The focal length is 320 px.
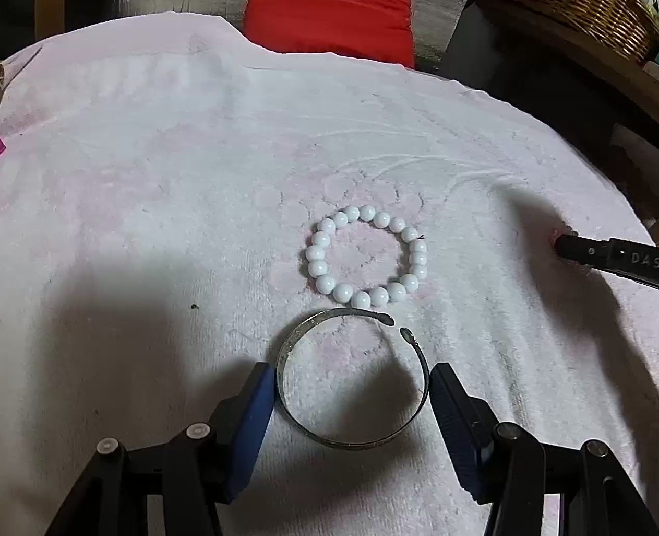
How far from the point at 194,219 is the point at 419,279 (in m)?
0.128

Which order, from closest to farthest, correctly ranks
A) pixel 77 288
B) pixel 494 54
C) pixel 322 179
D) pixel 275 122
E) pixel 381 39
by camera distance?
pixel 77 288 < pixel 322 179 < pixel 275 122 < pixel 381 39 < pixel 494 54

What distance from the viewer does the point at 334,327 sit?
0.474 ft

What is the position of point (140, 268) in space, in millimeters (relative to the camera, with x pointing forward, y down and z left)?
(144, -1, 97)

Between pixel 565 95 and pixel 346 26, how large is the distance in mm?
695

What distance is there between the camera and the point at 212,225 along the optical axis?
0.551 ft

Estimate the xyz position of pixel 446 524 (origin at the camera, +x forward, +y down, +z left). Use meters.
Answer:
(0.092, 0.102, -0.045)

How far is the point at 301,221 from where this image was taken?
0.588 ft

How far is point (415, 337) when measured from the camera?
14.6 centimetres

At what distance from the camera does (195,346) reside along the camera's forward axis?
0.127 meters

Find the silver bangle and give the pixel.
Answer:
[353, 381]

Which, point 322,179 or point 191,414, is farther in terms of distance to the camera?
point 322,179

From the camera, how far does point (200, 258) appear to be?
0.506 feet

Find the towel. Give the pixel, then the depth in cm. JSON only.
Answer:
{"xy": [142, 164], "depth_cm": 19.4}

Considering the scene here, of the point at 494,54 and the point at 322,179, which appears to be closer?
the point at 322,179

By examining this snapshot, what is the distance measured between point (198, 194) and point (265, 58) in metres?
0.329

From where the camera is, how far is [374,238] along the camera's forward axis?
0.179 metres

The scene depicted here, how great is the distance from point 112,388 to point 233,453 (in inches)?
3.09

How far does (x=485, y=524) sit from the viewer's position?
0.091 metres
